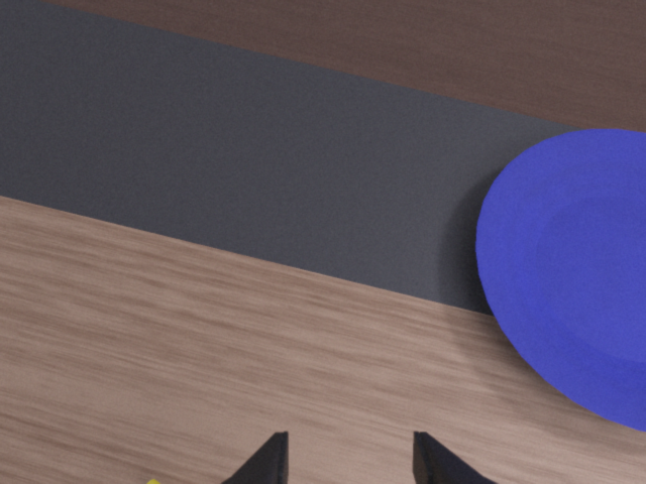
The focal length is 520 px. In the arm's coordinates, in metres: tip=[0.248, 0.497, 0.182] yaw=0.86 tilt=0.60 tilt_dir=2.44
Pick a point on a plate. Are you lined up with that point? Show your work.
Plate: pixel (573, 266)
Spot straight below the gripper: (341, 461)
Offset right in the image ~ 0.140 m
Offset up in the image ~ 0.107 m
Image right, in the arm's axes = (cos(yaw), sin(yaw)) = (cos(0.86), sin(0.86)) = (0.652, 0.758)
Image up, in the arm's axes = (-sin(yaw), cos(yaw)) = (-0.758, 0.652)
Move = offset right * image right + offset up * image up = 0.140 * (0.652, 0.758) + 0.107 * (-0.758, 0.652) = (0.010, 0.176) m
Target = tip + move = (0.248, 0.497) + (0.010, 0.176) = (0.258, 0.673) m
Length of the move = sqrt(0.010**2 + 0.176**2) = 0.176 m
Lined up (within 0.02 m)? 0.176 >= 0.02, so no
